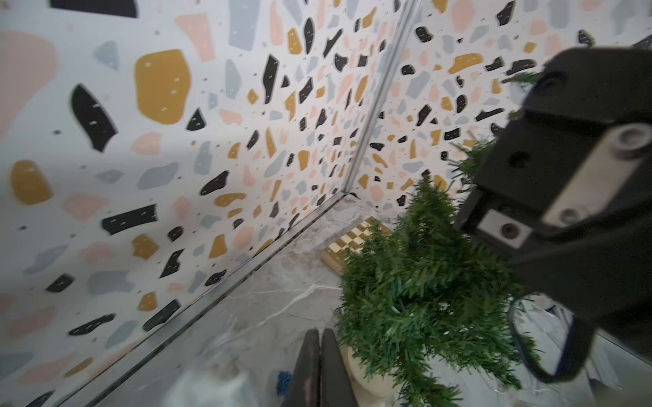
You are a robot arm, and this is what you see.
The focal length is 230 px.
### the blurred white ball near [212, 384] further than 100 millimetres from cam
yes

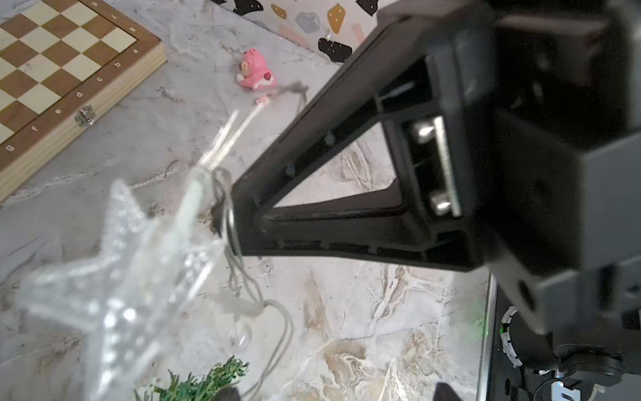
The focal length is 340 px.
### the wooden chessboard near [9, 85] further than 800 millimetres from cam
no

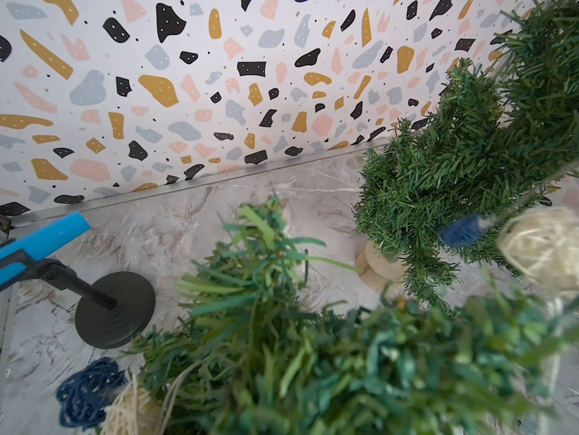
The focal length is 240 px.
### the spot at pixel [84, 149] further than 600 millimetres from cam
no

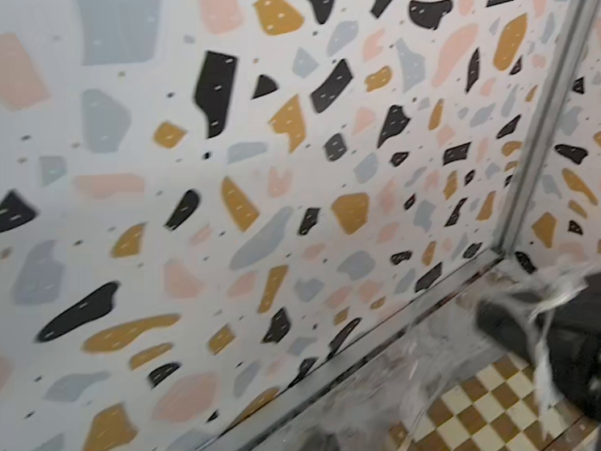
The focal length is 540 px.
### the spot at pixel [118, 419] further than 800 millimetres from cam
no

